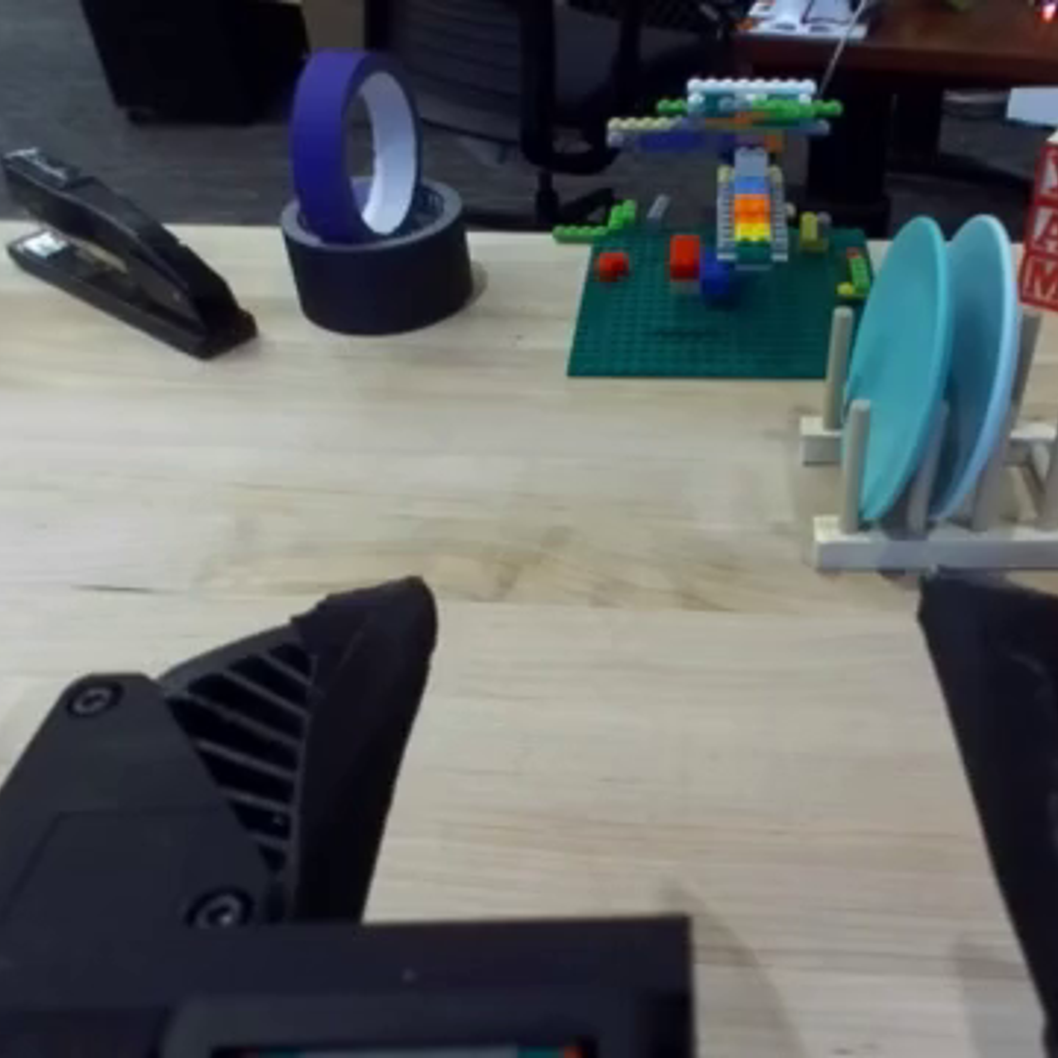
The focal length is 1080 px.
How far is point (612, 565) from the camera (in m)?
0.422
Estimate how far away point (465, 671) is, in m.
0.380
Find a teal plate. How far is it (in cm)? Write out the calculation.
Location: (903, 339)
Endpoints: (868, 519), (928, 222)
Span in the image = sqrt((928 - 868)^2 + (519 - 222)^2) = 303 px
Actual span: about 10.9 cm
Depth = focal length * actual span / span in the image = 1080 * 10.9 / 303 = 38.9 cm
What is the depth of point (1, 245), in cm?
63.8
